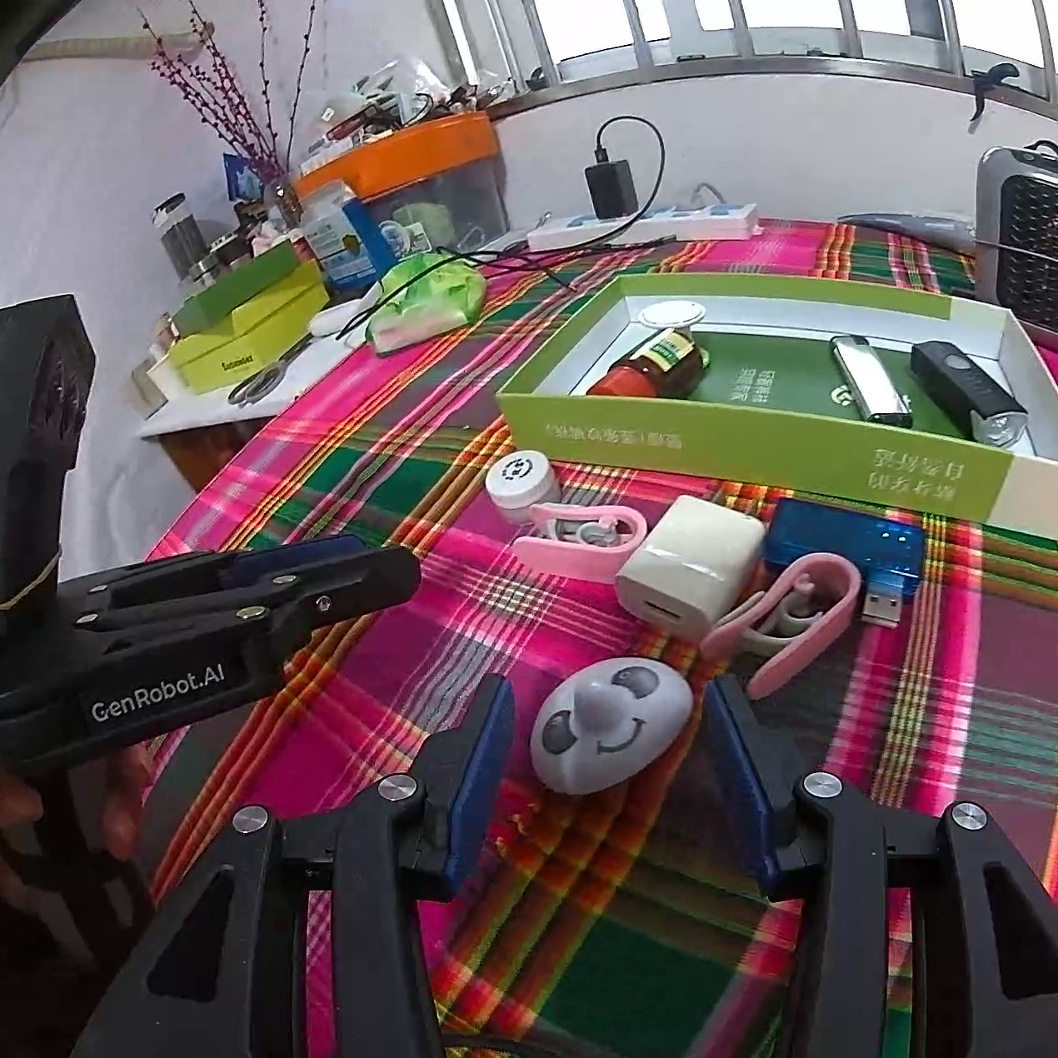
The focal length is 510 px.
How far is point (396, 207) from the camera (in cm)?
53.5
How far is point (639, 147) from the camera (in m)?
0.532
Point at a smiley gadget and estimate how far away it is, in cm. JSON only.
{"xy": [612, 734], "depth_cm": 11.6}
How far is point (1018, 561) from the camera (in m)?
0.138
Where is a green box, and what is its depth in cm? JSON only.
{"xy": [775, 451], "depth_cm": 17.2}
